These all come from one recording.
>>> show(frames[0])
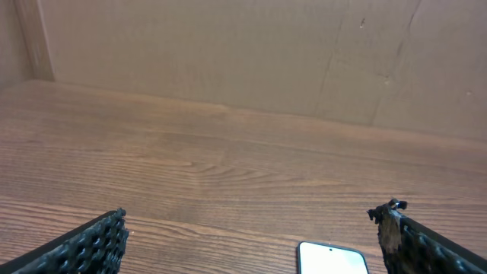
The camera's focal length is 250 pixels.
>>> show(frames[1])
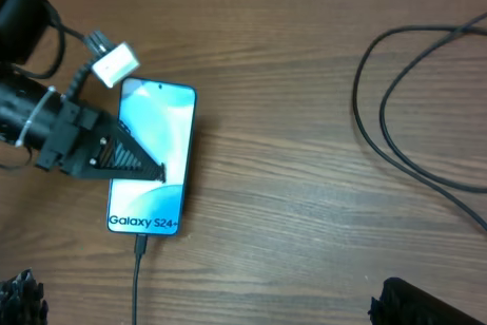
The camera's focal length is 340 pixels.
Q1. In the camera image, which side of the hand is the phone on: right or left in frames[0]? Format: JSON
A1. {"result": "right"}

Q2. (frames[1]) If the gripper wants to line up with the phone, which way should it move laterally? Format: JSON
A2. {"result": "left"}

